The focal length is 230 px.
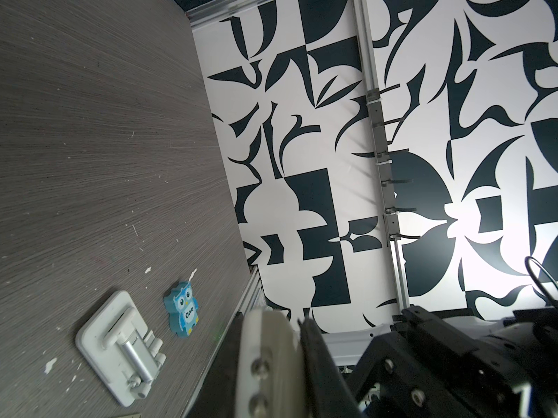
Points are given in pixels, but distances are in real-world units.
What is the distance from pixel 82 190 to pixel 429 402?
13.64 inches

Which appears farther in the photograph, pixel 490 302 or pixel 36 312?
pixel 490 302

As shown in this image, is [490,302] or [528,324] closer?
[528,324]

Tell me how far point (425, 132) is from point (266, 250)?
568mm

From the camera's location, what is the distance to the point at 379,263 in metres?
0.744

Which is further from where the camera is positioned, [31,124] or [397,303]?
[397,303]

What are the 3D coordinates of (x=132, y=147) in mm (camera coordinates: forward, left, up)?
(340, 220, 87)

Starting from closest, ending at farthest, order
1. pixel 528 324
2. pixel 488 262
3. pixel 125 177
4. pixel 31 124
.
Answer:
pixel 528 324, pixel 31 124, pixel 125 177, pixel 488 262

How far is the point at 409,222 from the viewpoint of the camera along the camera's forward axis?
2.301 feet

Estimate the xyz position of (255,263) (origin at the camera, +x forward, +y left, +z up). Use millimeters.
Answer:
(805, 81, -174)

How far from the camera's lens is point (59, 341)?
0.710ft

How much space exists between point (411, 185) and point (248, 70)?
565 millimetres

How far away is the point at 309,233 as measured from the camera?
2.473ft

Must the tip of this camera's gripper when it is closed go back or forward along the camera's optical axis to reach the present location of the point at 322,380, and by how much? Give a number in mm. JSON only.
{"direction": "back", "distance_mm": 31}

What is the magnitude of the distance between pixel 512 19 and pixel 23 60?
93.7 centimetres

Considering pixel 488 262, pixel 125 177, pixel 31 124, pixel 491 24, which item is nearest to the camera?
pixel 31 124

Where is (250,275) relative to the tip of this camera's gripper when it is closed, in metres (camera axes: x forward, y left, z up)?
(0.640, 0.087, -0.144)

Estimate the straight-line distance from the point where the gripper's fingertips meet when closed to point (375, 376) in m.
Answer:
0.098

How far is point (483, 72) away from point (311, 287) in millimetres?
728

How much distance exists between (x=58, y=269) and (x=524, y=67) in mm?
978

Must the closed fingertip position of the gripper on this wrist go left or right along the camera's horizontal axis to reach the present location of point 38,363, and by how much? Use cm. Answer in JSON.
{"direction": "left", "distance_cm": 20.4}

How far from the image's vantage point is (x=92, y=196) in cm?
26.8

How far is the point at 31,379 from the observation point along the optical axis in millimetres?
194

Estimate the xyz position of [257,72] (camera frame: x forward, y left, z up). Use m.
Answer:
(0.669, 0.064, 0.374)

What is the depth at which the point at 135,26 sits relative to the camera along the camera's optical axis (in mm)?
384

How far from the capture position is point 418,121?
64.2 centimetres

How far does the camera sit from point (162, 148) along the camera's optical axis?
1.337 ft
